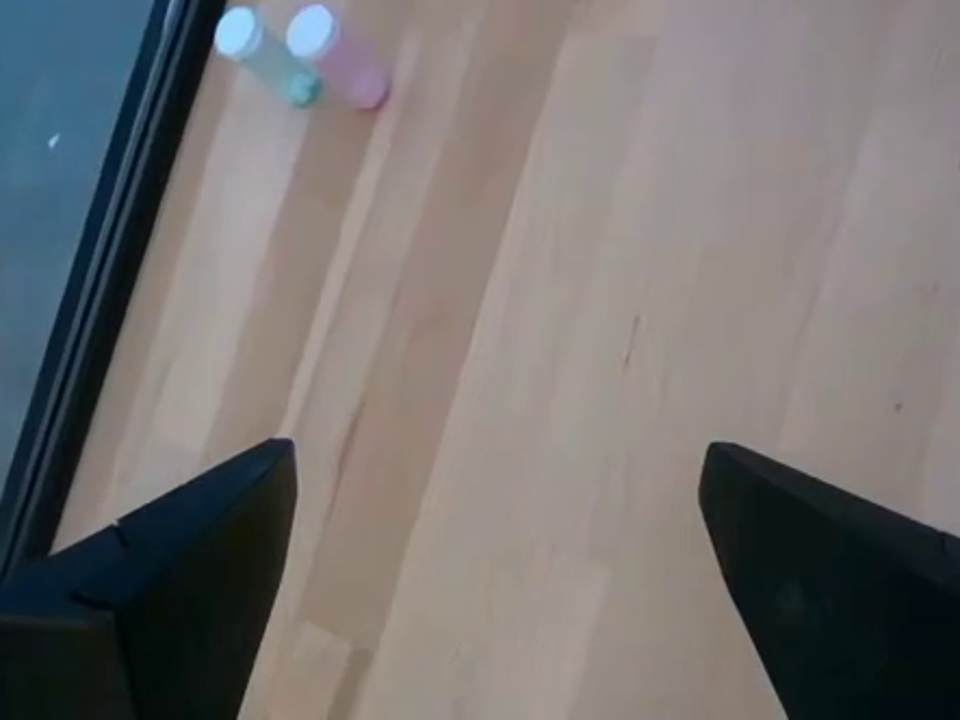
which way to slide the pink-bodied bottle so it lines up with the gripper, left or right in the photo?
Right
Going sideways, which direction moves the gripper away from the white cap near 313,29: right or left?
Right
